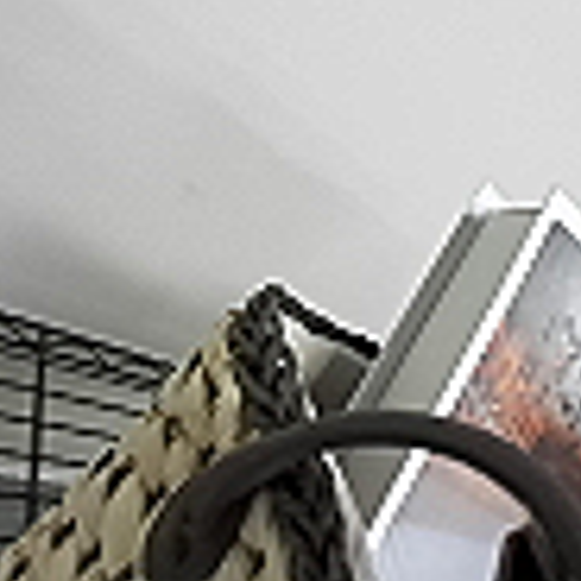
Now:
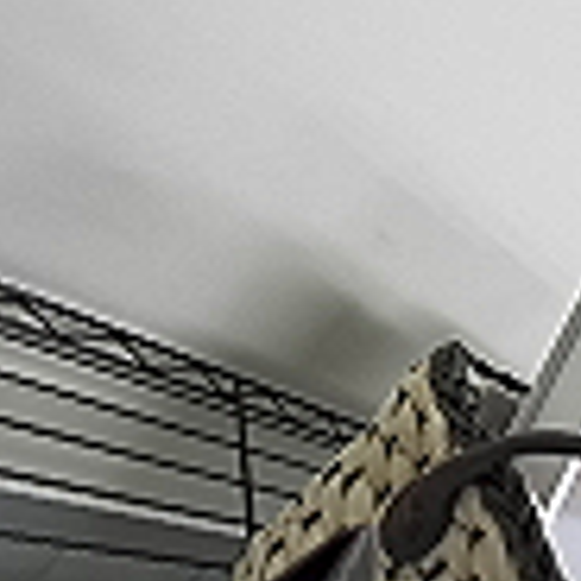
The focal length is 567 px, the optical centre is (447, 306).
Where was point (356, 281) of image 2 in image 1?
[166, 225]
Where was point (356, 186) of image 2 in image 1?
[149, 126]
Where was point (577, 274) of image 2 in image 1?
[412, 219]
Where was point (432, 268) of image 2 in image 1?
[251, 212]
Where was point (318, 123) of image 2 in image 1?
[92, 57]
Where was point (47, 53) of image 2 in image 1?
out of view
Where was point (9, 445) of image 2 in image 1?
out of view
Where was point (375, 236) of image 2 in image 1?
[180, 179]
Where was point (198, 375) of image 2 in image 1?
out of view
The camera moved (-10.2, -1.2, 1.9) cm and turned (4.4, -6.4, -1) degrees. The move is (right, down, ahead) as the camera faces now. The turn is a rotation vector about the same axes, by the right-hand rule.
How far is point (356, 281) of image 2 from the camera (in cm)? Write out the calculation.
Same point in image 1: (166, 225)
Lens distortion: small
Corrected for the turn = (166, 225) rotated by (-4.4, 6.4, 1) degrees = (244, 268)
Shift in x = 244 - 356 = -112 px
Pixels from centre = 244 - 447 = -203 px
Depth = (focal length * move right - pixels from centre * move ahead) / shift = (567 * (-10.2) - (-203) * 1.9) / (-112) = (-5783.4 - (-385.7)) / (-112) = -5397.7 / (-112) = 48.2 cm
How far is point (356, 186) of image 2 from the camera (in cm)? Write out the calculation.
Same point in image 1: (149, 126)
Lens distortion: small
Corrected for the turn = (149, 126) rotated by (-4.4, 6.4, 1) degrees = (233, 176)
Shift in x = 233 - 356 = -123 px
Pixels from centre = 233 - 447 = -214 px
Depth = (focal length * move right - pixels from centre * move ahead) / shift = (567 * (-10.2) - (-214) * 1.9) / (-123) = (-5783.4 - (-406.6)) / (-123) = -5376.8 / (-123) = 43.7 cm
